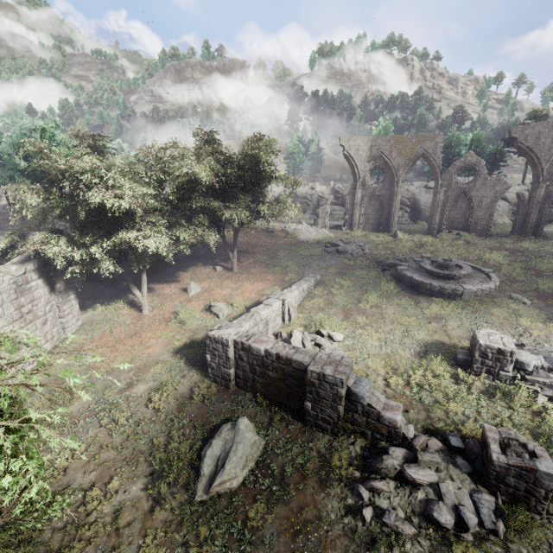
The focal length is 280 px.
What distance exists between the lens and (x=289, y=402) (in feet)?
35.1

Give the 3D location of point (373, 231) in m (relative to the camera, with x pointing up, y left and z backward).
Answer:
(5.11, -10.96, -31.17)

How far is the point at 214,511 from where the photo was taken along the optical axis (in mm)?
7969

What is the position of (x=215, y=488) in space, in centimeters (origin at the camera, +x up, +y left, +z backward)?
(-628, 180, -818)

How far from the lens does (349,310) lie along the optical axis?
16.7 metres

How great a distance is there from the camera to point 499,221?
112 feet

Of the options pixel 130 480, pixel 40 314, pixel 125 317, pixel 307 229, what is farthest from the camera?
pixel 307 229

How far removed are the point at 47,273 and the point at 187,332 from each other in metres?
7.64

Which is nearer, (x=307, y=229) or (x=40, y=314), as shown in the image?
(x=40, y=314)

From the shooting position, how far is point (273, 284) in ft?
66.1

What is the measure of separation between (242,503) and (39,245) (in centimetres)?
1361

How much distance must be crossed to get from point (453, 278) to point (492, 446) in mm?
12782

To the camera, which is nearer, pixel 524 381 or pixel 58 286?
pixel 524 381

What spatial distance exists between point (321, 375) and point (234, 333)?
4123 millimetres

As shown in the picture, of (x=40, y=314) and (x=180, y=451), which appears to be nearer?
(x=180, y=451)

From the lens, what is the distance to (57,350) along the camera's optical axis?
1462 cm

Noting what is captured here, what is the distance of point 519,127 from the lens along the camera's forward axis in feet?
79.5

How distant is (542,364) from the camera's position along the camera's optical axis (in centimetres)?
1075

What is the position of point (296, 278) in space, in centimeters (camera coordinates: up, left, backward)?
(-16, -153, -2086)

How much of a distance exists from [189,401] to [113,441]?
2811 mm

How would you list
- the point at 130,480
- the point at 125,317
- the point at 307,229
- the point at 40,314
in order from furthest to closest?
the point at 307,229 → the point at 125,317 → the point at 40,314 → the point at 130,480

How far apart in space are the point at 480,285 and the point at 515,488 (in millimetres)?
13093

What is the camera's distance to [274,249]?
2642 cm
